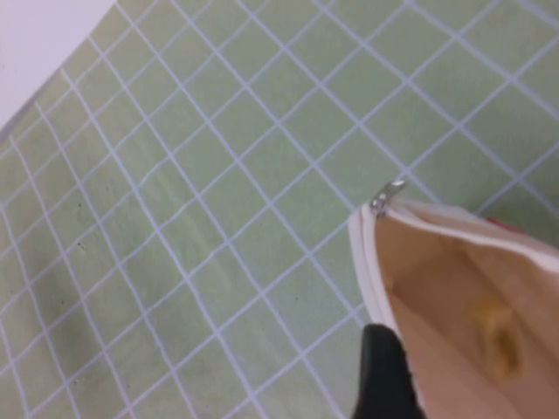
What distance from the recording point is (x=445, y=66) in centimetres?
38.1

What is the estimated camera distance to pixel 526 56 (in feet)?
1.175

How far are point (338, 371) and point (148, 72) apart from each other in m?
0.336

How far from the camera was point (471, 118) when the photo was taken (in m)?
0.360

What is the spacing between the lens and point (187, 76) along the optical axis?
0.487 m

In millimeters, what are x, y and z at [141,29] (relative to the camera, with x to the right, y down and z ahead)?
(-136, -192, 534)

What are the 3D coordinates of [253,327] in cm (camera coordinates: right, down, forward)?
(-1.7, 7.6, 37.4)

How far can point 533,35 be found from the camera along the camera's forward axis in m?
0.361

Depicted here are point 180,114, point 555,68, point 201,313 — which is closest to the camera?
point 555,68

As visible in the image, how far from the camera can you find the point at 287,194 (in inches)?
15.74

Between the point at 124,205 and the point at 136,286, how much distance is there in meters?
0.079

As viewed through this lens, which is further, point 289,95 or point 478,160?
point 289,95

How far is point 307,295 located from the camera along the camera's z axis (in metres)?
0.366

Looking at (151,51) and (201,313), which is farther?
(151,51)

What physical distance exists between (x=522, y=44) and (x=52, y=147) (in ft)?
1.398

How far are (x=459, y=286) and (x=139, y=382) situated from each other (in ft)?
0.787

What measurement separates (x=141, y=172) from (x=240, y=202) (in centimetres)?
11.1

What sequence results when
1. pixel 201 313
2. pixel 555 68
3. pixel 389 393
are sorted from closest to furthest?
pixel 389 393 < pixel 555 68 < pixel 201 313

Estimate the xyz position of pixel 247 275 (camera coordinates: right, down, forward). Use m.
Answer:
(-0.022, 0.040, 0.390)

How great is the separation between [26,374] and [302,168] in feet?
0.934

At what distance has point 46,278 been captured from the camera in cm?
47.1

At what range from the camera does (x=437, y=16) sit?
15.66 inches

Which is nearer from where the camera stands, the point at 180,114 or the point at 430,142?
the point at 430,142
